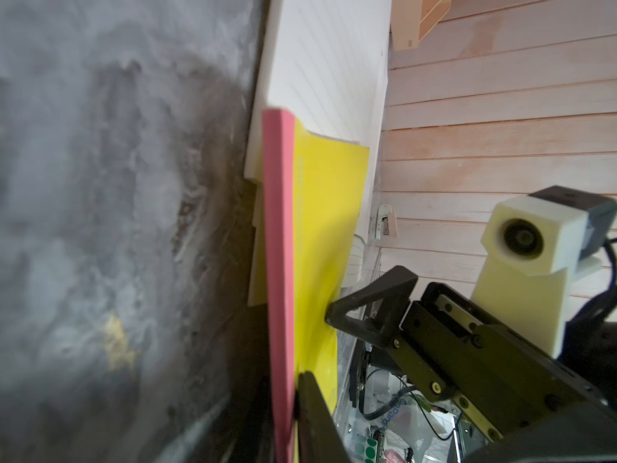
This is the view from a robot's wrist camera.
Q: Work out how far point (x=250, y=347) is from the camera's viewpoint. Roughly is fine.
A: 9 cm
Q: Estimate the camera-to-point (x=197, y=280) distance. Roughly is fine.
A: 6 cm
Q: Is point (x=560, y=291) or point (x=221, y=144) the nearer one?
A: point (x=221, y=144)
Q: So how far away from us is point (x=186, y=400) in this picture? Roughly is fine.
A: 6 cm
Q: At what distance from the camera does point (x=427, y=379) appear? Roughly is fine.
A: 19 cm
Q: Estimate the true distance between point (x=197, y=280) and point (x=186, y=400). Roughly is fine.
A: 3 cm
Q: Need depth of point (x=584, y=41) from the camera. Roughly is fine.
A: 51 cm
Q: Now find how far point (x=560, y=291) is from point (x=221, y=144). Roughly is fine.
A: 18 cm
